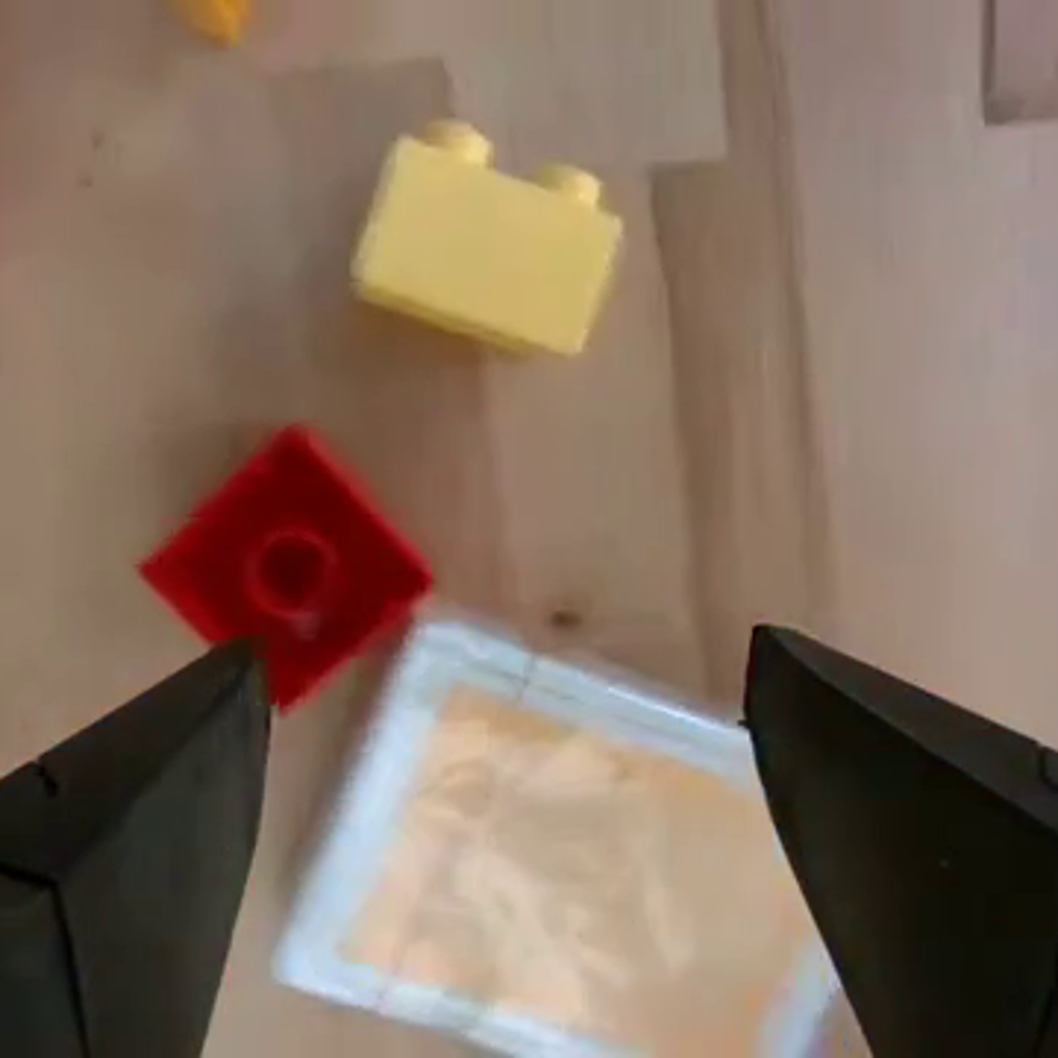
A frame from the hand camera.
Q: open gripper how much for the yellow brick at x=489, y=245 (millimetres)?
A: about 22mm
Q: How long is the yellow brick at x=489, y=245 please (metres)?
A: about 0.033m
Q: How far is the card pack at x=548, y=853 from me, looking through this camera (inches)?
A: about 6.1in
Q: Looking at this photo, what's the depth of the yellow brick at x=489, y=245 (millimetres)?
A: about 126mm
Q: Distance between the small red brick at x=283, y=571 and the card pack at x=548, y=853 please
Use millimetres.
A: about 63mm
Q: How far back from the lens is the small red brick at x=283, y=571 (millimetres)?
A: about 143mm
